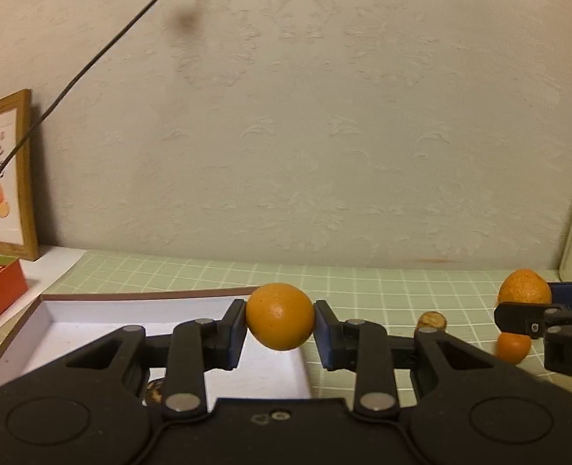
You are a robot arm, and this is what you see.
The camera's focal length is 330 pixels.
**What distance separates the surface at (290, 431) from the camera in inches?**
The surface at (290, 431) sits 2.2 inches from the camera.

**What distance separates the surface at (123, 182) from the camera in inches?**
The surface at (123, 182) sits 21.8 inches from the camera.

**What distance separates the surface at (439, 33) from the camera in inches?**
The surface at (439, 33) sits 15.5 inches from the camera.

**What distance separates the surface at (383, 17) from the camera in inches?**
The surface at (383, 17) sits 15.8 inches from the camera.

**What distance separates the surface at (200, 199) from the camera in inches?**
The surface at (200, 199) sits 21.5 inches from the camera.

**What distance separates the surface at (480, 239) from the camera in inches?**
The surface at (480, 239) sits 19.9 inches from the camera.

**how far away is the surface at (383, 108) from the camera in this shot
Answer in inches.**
The depth at the surface at (383, 108) is 17.9 inches.

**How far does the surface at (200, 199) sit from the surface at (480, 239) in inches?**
The real-world distance between the surface at (480, 239) and the surface at (200, 199) is approximately 19.3 inches.

